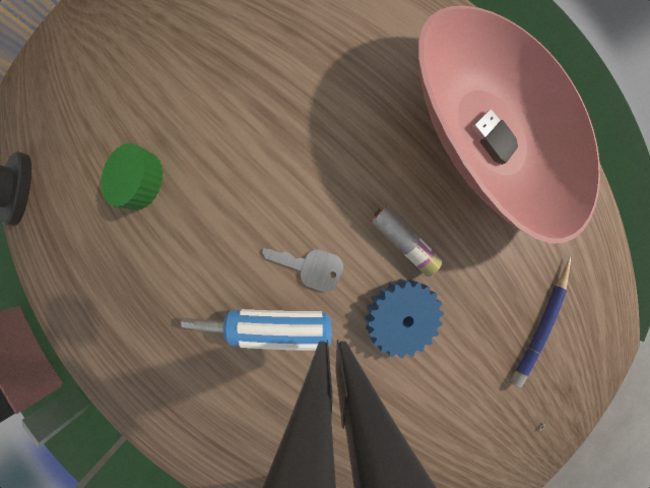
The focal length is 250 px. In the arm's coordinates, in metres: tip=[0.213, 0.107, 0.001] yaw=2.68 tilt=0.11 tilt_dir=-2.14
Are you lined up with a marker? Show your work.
Marker: at (542, 329)
Where the gripper would land: (329, 339)
Offset right in the picture ≈ 0.187 m
Offset up in the picture ≈ -0.020 m (measured parallel to the ground, though from here the point appears above the landing spot)
Picture right, in the arm's axes = (cos(yaw), sin(yaw)) = (cos(2.68), sin(2.68)) = (-0.895, 0.445)
Picture up, in the arm's axes = (-sin(yaw), cos(yaw)) = (-0.445, -0.895)
Move = offset right * picture right + offset up * picture up = 0.187 * (-0.895, 0.445) + (-0.020) * (-0.445, -0.895) = (-0.158, 0.101) m
Target = tip + move = (0.213, 0.107) + (-0.158, 0.101) = (0.055, 0.208) m
Distance to move = sqrt((-0.158)^2 + 0.101^2) = 0.188 m
Lined up (within 0.02 m)? 0.188 >= 0.02, so no
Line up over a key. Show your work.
Key: at (312, 267)
Where the gripper would land: (329, 339)
Offset right in the picture ≈ -0.010 m
Offset up in the picture ≈ 0.038 m
Picture right, in the arm's axes = (cos(yaw), sin(yaw)) = (cos(2.68), sin(2.68)) = (-0.895, 0.445)
Picture up, in the arm's axes = (-sin(yaw), cos(yaw)) = (-0.445, -0.895)
Move = offset right * picture right + offset up * picture up = -0.010 * (-0.895, 0.445) + 0.038 * (-0.445, -0.895) = (-0.008, -0.038) m
Target = tip + move = (0.213, 0.107) + (-0.008, -0.038) = (0.205, 0.069) m
Distance to move = sqrt((-0.008)^2 + (-0.038)^2) = 0.039 m
Already lined up (within 0.02 m)? 0.039 >= 0.02, so no
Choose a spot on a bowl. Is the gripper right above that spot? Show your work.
Bowl: at (530, 104)
Where the gripper would land: (329, 339)
Offset right in the picture ≈ 0.177 m
Offset up in the picture ≈ 0.177 m
Picture right, in the arm's axes = (cos(yaw), sin(yaw)) = (cos(2.68), sin(2.68)) = (-0.895, 0.445)
Picture up, in the arm's axes = (-sin(yaw), cos(yaw)) = (-0.445, -0.895)
Move = offset right * picture right + offset up * picture up = 0.177 * (-0.895, 0.445) + 0.177 * (-0.445, -0.895) = (-0.237, -0.080) m
Target = tip + move = (0.213, 0.107) + (-0.237, -0.080) = (-0.024, 0.027) m
Distance to move = sqrt((-0.237)^2 + (-0.080)^2) = 0.250 m
Lined up (within 0.02 m)? 0.250 >= 0.02, so no
